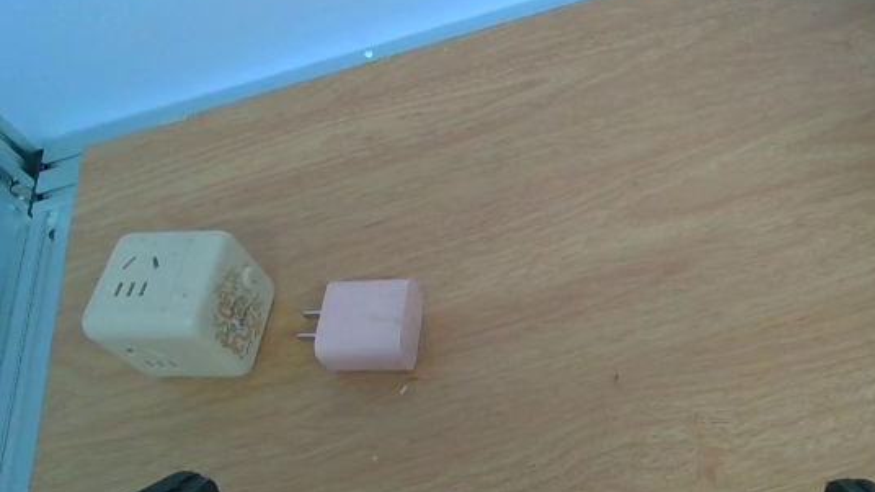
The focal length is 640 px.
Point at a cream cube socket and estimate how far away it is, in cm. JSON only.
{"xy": [180, 306], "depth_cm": 27.8}
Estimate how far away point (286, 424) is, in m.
0.30
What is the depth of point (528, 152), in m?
0.37
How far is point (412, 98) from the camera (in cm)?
41.2
